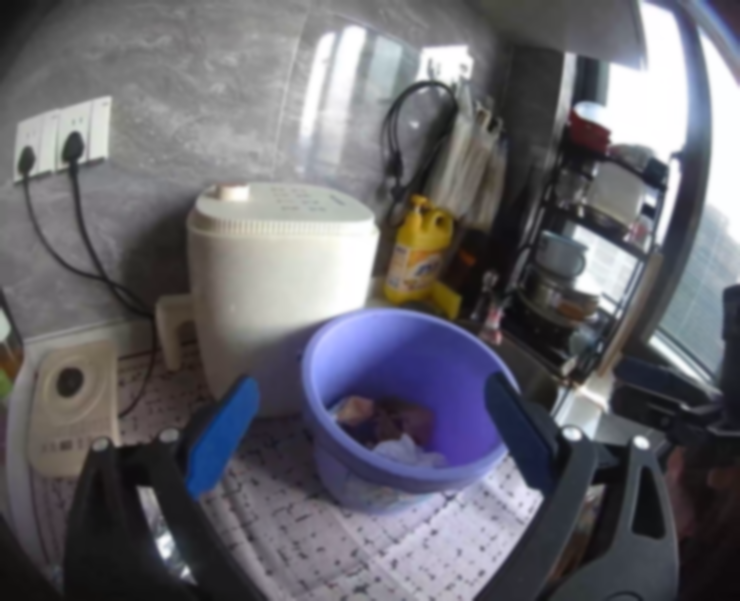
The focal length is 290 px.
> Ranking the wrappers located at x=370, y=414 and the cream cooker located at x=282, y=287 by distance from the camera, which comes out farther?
The wrappers.
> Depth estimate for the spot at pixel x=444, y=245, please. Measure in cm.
Approx. 62.2cm.
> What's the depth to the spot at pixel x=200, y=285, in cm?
Approx. 22.7cm.
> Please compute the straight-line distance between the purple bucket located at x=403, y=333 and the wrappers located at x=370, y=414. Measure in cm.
Approx. 9.7cm.
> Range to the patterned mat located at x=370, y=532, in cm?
Approx. 22.5cm.
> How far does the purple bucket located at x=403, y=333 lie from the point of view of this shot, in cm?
Approx. 31.1cm.
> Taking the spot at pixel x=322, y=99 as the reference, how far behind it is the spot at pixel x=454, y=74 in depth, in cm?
Approx. 10.3cm.
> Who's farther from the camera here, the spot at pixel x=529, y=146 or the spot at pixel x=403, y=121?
The spot at pixel x=529, y=146.
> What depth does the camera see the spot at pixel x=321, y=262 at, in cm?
Approx. 24.5cm.
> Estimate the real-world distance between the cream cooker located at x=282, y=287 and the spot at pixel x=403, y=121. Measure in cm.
Approx. 43.1cm.
